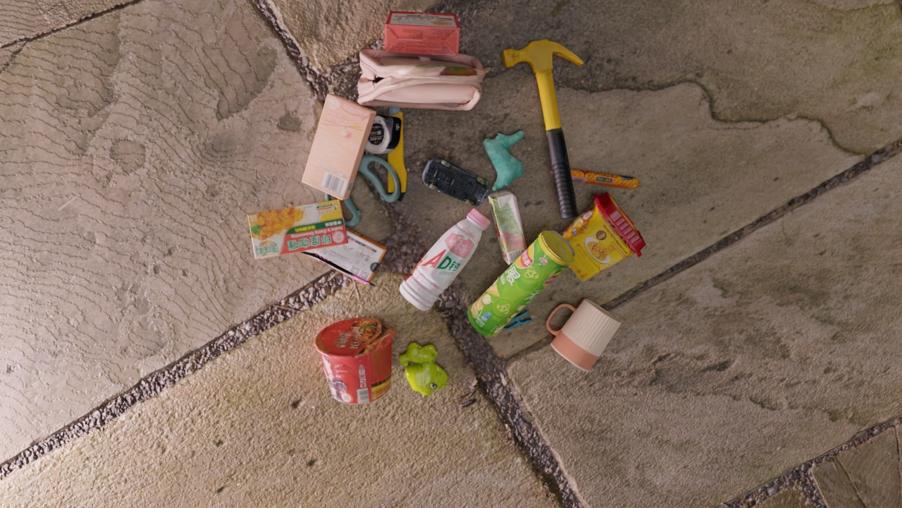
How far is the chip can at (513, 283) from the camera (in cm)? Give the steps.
Edges: (474, 328), (564, 238)
True size parallel to the image plane ≈ 21.9 cm
Size in pixels = √((564 - 474)² + (328 - 238)²) = 127 px
Focal length ≈ 650 px
Depth = focal length × true size / size in pixels = 650 × 21.9 / 127 = 112.1 cm
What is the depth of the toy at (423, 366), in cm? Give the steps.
Edges: (411, 342), (432, 392)
True size parallel to the image plane ≈ 10.0 cm
Size in pixels = √((432 - 411)² + (392 - 342)²) = 54 px
Depth = focal length × true size / size in pixels = 650 × 10.0 / 54 = 120.4 cm
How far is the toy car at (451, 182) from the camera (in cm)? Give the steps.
Edges: (423, 168), (488, 194)
True size parallel to the image plane ≈ 12.1 cm
Size in pixels = √((488 - 423)² + (194 - 168)²) = 70 px
Depth = focal length × true size / size in pixels = 650 × 12.1 / 70 = 112.4 cm
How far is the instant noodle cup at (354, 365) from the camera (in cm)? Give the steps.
Edges: (354, 317), (354, 404)
True size parallel to the image plane ≈ 15.2 cm
Size in pixels = 404 - 317 = 87 px
Depth = focal length × true size / size in pixels = 650 × 15.2 / 87 = 113.6 cm
